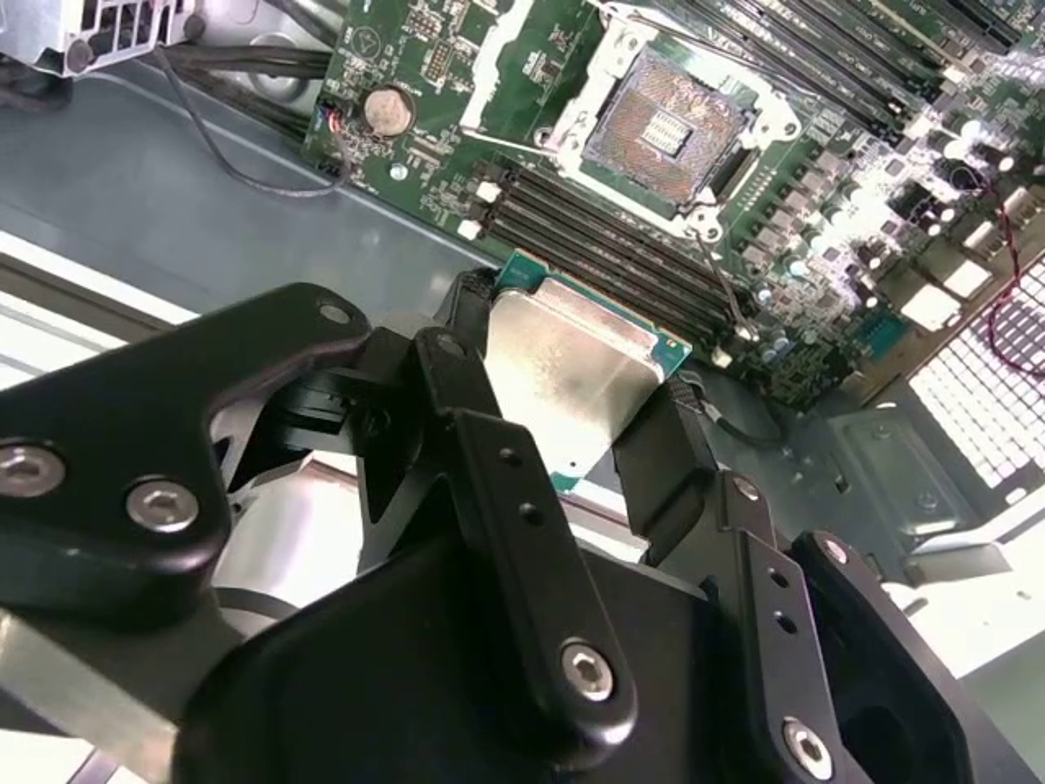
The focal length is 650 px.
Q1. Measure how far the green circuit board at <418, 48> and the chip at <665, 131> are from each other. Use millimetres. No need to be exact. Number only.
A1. 112

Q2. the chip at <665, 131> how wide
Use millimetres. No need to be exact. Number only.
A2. 58

